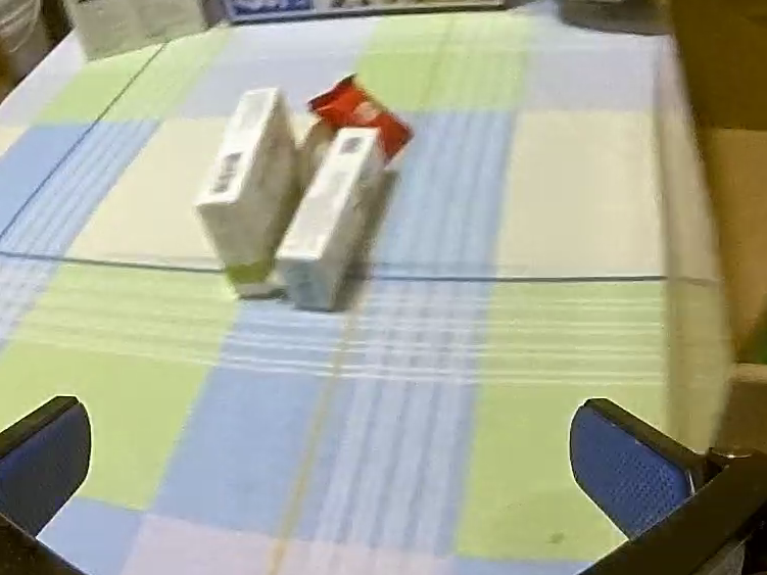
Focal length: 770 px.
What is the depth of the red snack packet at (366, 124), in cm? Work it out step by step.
Actual size ≈ 6.4 cm
Endpoints: (328, 90), (398, 152)
Size in the image = √((398 - 328)² + (152 - 90)²) = 94 px
Distance from the camera = focal length × actual size / size in the image = 770 × 6.4 / 94 = 52.4 cm
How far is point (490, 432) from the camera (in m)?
0.343
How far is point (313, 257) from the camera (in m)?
0.402
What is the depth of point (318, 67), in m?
0.640
